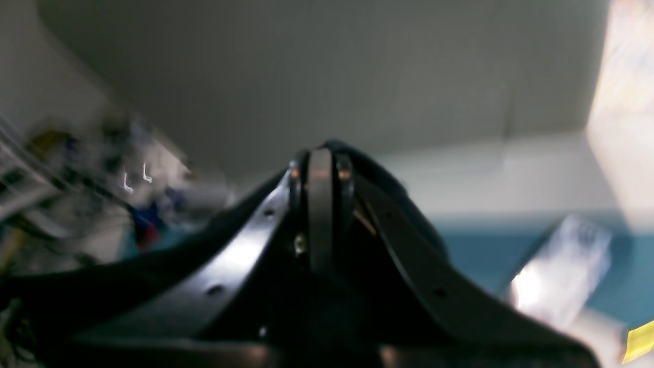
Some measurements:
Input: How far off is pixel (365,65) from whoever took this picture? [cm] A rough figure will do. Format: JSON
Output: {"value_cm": 41}
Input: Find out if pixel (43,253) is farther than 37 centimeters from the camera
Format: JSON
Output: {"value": true}
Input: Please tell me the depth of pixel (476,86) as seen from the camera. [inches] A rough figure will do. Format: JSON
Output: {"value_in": 16}
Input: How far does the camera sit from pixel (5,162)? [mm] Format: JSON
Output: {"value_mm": 613}
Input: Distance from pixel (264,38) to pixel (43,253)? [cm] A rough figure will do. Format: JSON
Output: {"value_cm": 98}
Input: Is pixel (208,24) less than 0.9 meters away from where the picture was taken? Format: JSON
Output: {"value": true}
